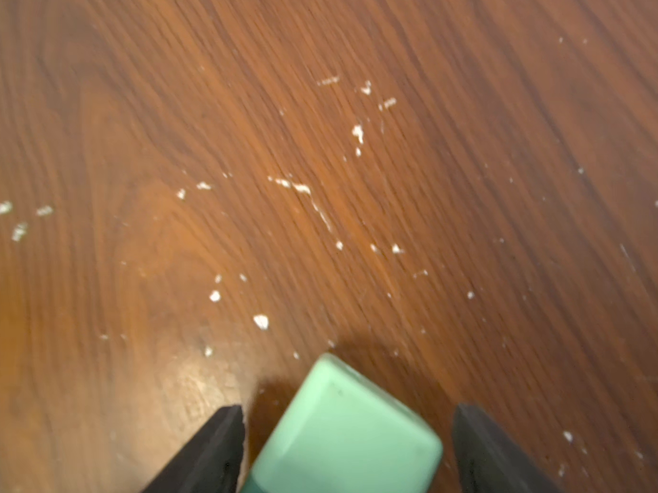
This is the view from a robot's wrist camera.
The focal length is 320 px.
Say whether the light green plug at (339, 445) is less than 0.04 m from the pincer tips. Yes
